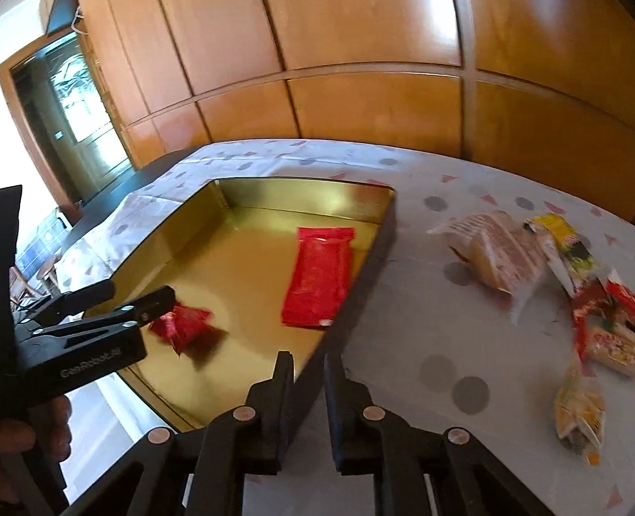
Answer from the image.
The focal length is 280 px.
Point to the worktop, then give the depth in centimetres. <450, 377>, 17.6 cm
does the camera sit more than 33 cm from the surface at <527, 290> nope
